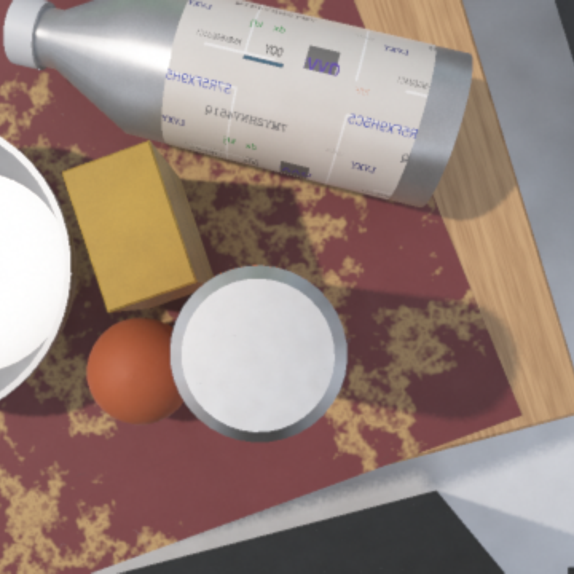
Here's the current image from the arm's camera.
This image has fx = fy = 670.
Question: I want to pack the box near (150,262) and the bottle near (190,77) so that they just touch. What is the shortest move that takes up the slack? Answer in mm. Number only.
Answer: 10

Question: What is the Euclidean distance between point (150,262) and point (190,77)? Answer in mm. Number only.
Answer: 79

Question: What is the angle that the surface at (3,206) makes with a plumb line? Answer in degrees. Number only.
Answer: 90

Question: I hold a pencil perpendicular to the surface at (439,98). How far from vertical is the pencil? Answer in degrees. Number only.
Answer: 5

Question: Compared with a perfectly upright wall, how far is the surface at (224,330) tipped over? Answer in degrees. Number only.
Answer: 90

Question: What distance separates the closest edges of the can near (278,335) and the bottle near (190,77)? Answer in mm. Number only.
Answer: 45

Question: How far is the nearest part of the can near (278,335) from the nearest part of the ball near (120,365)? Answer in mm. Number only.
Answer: 8

